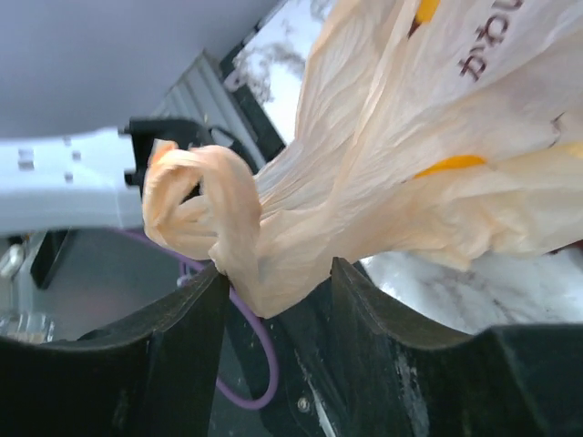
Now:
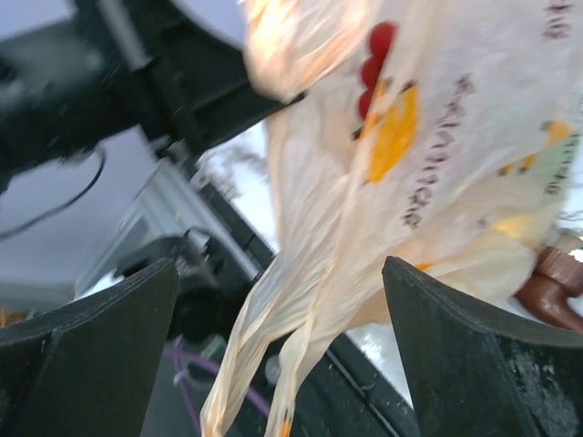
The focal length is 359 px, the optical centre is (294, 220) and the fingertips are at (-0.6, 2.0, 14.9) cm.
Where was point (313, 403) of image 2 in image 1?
[311, 329]
